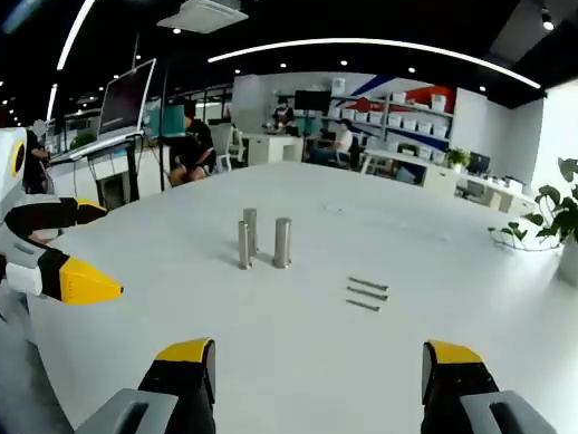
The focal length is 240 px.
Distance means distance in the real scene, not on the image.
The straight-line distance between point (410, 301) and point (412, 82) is 19 feet.
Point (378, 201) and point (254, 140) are 11 feet apart.
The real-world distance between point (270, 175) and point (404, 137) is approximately 15 feet.
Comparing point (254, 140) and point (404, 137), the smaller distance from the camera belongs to point (254, 140).
